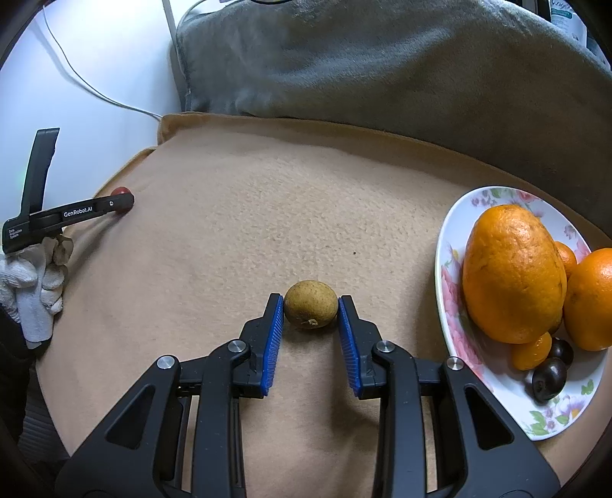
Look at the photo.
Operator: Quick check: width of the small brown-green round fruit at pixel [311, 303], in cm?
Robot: 2.8 cm
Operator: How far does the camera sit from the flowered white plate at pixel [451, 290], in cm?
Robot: It's about 10.3 cm away.
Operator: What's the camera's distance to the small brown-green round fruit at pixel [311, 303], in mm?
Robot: It's roughly 112 mm from the lens.
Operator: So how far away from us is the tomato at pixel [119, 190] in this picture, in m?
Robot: Roughly 0.220 m from the viewpoint.
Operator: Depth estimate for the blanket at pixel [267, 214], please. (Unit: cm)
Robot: The camera is 18.6 cm from the blanket at pixel [267, 214].
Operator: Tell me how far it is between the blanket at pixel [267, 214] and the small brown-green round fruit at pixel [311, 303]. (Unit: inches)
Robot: My estimate is 3.8 in.
